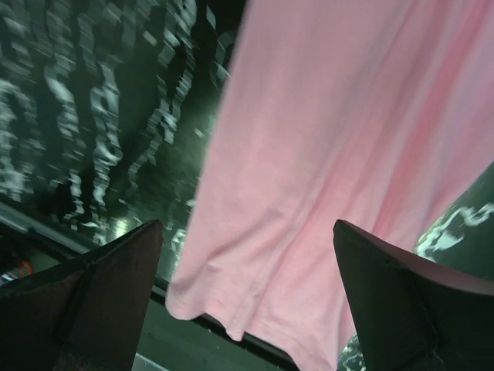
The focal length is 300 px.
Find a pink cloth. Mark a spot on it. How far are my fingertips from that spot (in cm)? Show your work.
Where the fingertips would meet: pixel (246, 228), depth ≈ 14.9 cm
Pink cloth: pixel (356, 119), depth ≈ 22.1 cm
Ahead = object depth − fingertip depth = 22.1 − 14.9 = 7.2 cm
Right of the fingertips ≈ 8.0 cm
Down from the fingertips ≈ -7.0 cm
Distance = √(ahead² + right² + down²) = √(7.2² + 8.0² + (-7.0)²) = 12.8 cm
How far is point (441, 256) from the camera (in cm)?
25.8
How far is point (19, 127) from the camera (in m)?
0.34
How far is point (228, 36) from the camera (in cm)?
23.9
